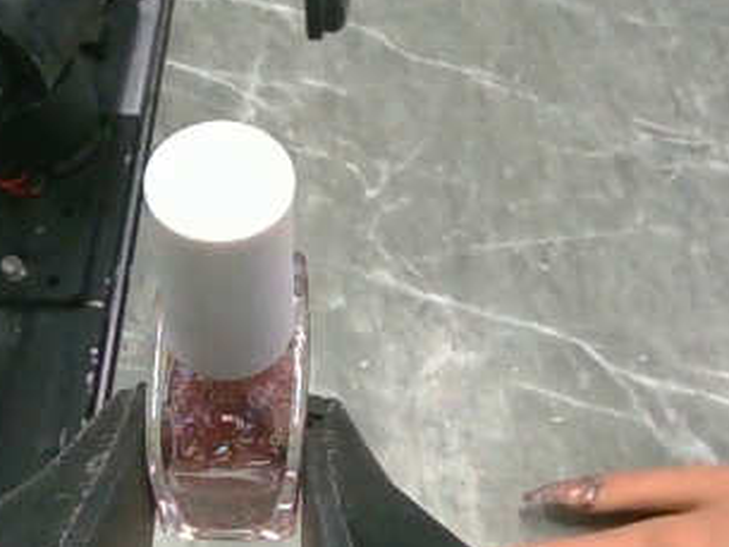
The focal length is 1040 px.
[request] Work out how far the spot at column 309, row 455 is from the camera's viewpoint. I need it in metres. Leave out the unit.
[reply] 0.121
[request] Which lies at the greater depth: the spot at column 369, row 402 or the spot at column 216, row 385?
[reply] spot at column 369, row 402
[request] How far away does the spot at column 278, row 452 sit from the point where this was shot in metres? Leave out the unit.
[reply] 0.129
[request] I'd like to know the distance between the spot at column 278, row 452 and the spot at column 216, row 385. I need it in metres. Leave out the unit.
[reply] 0.012
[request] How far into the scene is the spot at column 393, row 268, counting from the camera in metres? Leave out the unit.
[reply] 0.508
